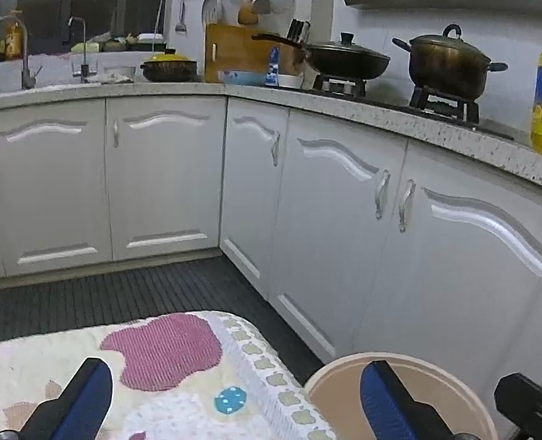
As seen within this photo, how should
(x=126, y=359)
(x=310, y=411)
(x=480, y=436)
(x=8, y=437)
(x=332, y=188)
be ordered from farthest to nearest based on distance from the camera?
(x=332, y=188)
(x=480, y=436)
(x=126, y=359)
(x=310, y=411)
(x=8, y=437)

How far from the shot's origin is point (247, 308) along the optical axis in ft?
4.368

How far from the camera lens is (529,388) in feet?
0.377

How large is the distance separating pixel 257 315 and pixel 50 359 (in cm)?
100.9

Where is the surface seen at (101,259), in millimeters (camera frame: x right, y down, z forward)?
(-679, 148, 1405)

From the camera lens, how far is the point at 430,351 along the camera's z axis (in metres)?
0.680

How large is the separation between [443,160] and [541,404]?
593mm

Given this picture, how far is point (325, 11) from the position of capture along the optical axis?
1610mm

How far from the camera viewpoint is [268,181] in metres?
1.212

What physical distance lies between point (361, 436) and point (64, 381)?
45.9cm

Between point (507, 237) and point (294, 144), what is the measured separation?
66.2 cm

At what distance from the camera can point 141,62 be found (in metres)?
1.647

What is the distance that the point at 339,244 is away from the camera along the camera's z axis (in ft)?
3.043

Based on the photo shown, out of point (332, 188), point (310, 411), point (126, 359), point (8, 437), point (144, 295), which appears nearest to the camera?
point (8, 437)

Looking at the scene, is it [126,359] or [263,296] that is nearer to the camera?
[126,359]

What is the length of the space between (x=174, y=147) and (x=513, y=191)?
1.183m

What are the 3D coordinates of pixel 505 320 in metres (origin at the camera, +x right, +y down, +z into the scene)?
(0.399, 0.152, 0.533)

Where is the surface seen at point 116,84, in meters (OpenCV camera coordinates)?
(-0.529, -0.494, 1.205)

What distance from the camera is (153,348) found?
36.7cm

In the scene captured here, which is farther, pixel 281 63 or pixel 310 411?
pixel 281 63

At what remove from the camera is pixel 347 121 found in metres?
0.855

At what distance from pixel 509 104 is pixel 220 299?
1205 mm
